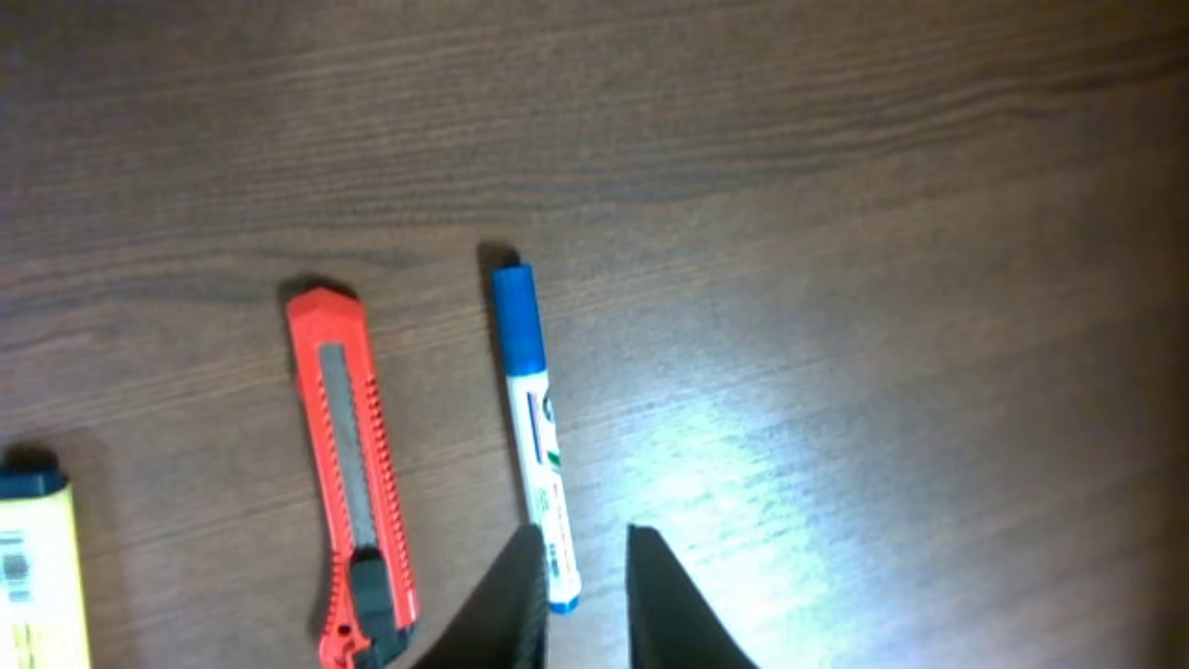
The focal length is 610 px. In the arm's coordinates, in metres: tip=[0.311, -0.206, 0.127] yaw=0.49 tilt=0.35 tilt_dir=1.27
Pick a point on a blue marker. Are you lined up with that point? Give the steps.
Blue marker: pixel (517, 318)
Where the gripper would land: (502, 366)
Error right in the picture ≈ 0.005 m
Error up in the picture ≈ 0.018 m
Picture right, in the arm's axes = (cos(yaw), sin(yaw)) = (cos(0.49), sin(0.49)) = (0.882, 0.471)
Picture up, in the arm's axes = (-sin(yaw), cos(yaw)) = (-0.471, 0.882)
Move = error right · picture right + error up · picture up = 0.005 · (0.882, 0.471) + 0.018 · (-0.471, 0.882) = (-0.004, 0.018) m
Goal = tip + move = (0.311, -0.206) + (-0.004, 0.018) = (0.307, -0.188) m
Distance to move = √((-0.004)² + 0.018²) = 0.018 m
Lined up (within 0.02 m)? 0.018 < 0.02, so yes
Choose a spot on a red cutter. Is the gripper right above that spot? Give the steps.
Red cutter: pixel (374, 591)
Where the gripper would land: (502, 366)
Error right in the picture ≈ -0.048 m
Error up in the picture ≈ -0.082 m
Picture right, in the arm's axes = (cos(yaw), sin(yaw)) = (cos(0.49), sin(0.49)) = (0.882, 0.471)
Picture up, in the arm's axes = (-sin(yaw), cos(yaw)) = (-0.471, 0.882)
Move = error right · picture right + error up · picture up = -0.048 · (0.882, 0.471) + (-0.082) · (-0.471, 0.882) = (-0.004, -0.095) m
Goal = tip + move = (0.311, -0.206) + (-0.004, -0.095) = (0.307, -0.301) m
Distance to move = √((-0.004)² + (-0.095)²) = 0.095 m
Lined up (within 0.02 m)? 0.095 ≥ 0.02, so no
